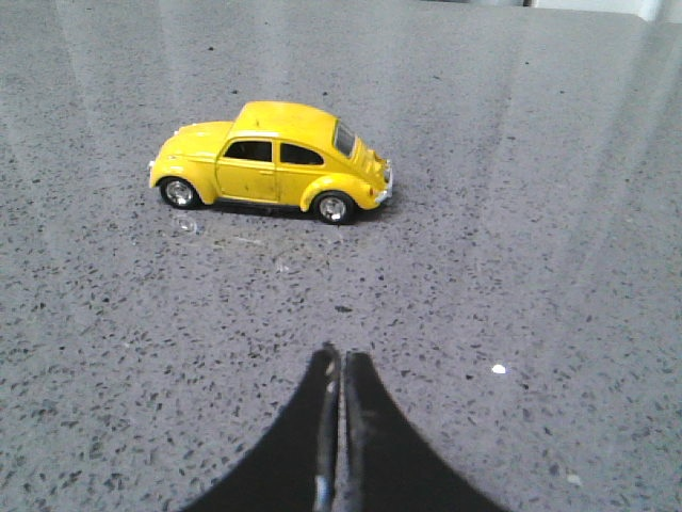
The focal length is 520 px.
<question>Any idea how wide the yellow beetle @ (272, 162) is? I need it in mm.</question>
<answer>approx. 47 millimeters</answer>
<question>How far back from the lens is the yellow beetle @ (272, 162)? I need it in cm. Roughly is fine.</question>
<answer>approx. 22 centimeters</answer>
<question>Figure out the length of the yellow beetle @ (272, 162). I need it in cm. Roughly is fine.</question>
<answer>approx. 11 centimeters</answer>
